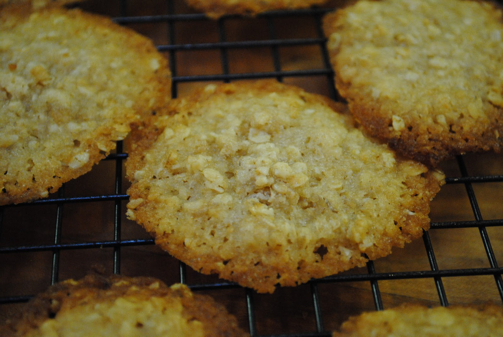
the cookie at column 272, row 186 end-to-end length: 3.0 in
the cookie at column 272, row 186 observed depth: 6.7 in
